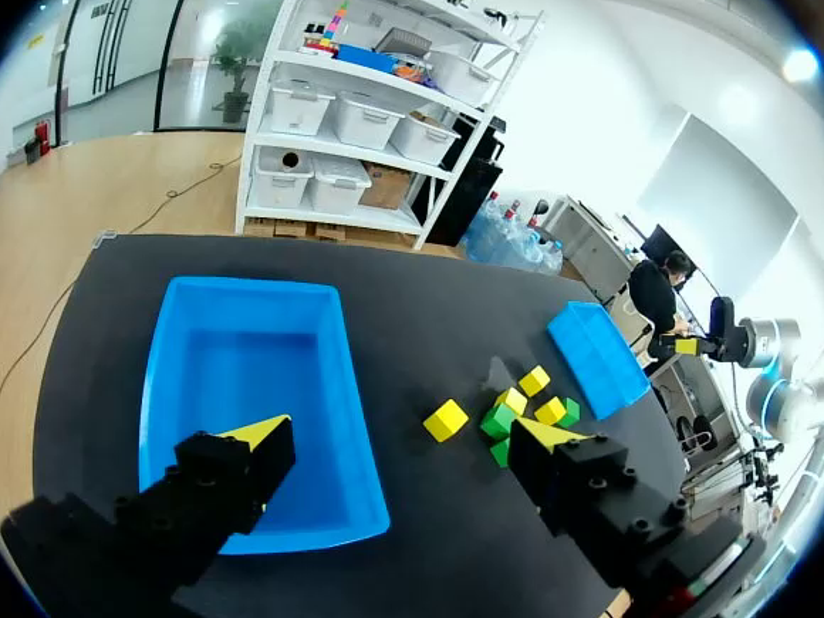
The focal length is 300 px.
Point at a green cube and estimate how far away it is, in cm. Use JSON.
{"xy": [497, 419], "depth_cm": 31.6}
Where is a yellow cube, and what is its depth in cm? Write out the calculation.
Position in the image: (448, 419)
Opposite edges: (432, 435), (459, 407)
Apparent span = sqrt((459 - 432)^2 + (435 - 407)^2) = 39 px
Actual span ≈ 4.1 cm
Depth = focal length * actual span / apparent span = 300 * 4.1 / 39 = 31.5 cm
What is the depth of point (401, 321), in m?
0.399
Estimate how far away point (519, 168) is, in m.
2.040
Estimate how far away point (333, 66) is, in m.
0.920
